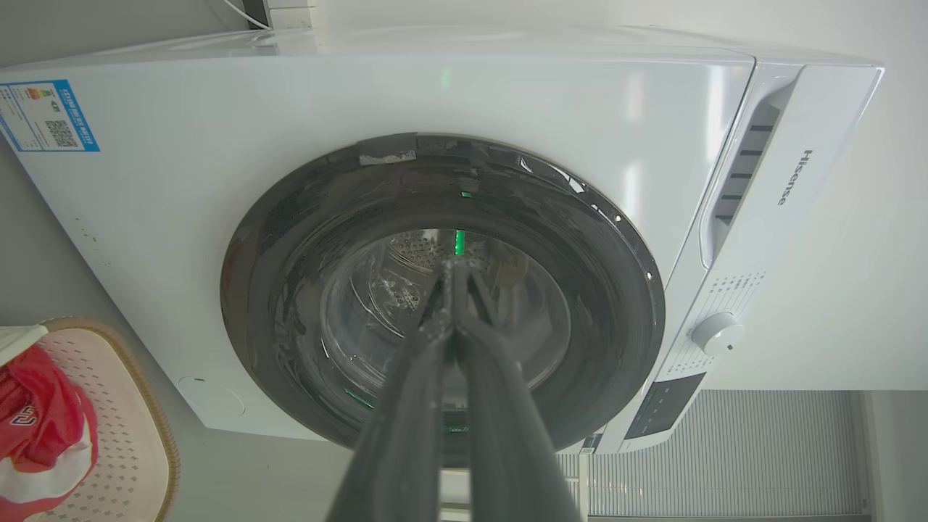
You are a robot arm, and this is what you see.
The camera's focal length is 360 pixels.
Does the width of the control dial exceed 120 millimetres? No
